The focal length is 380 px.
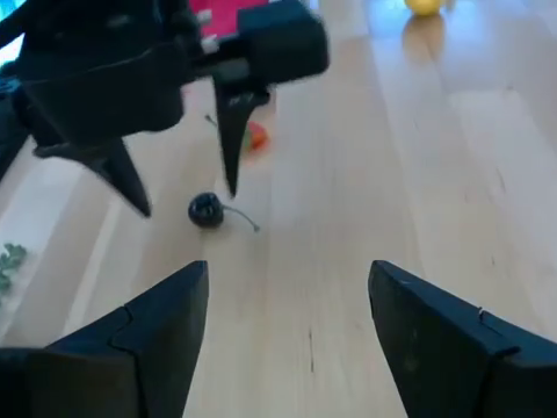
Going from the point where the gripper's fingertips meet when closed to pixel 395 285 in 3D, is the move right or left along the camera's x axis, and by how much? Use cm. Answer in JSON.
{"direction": "right", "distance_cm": 2.4}

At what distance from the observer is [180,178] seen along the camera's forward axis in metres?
0.32

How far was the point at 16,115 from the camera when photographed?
172mm

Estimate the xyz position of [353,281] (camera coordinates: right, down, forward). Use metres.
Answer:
(0.044, 0.043, 0.227)

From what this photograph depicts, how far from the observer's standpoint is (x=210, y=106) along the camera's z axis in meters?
0.37

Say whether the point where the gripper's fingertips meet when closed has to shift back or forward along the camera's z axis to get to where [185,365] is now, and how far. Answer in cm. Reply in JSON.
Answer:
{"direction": "back", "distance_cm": 2.9}

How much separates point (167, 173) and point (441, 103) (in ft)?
0.76

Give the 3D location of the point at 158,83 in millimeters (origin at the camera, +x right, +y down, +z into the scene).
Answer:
(-44, -46, 135)

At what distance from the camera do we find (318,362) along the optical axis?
202 millimetres

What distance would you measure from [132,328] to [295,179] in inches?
9.06

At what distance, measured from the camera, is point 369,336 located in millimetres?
206

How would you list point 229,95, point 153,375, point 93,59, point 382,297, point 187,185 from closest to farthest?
point 153,375, point 382,297, point 93,59, point 229,95, point 187,185

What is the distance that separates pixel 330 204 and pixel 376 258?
52mm

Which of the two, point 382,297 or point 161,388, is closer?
point 161,388

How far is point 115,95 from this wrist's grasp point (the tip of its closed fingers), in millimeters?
93

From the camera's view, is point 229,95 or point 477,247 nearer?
point 229,95

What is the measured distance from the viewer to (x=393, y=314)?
91 millimetres

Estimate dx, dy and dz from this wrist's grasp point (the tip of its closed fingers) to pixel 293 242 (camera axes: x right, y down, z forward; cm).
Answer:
(0.5, 0.2, 14.3)

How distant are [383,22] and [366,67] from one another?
7.9 cm

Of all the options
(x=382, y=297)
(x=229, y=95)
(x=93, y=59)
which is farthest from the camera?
(x=229, y=95)

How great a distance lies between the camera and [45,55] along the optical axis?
13.9cm

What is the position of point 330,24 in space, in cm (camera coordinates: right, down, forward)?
(5.6, -20.2, 41.7)

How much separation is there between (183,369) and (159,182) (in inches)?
10.14

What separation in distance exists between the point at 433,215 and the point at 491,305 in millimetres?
64

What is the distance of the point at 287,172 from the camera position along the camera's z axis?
29.4 cm

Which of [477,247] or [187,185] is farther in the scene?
[187,185]

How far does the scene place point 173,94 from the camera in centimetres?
14.0
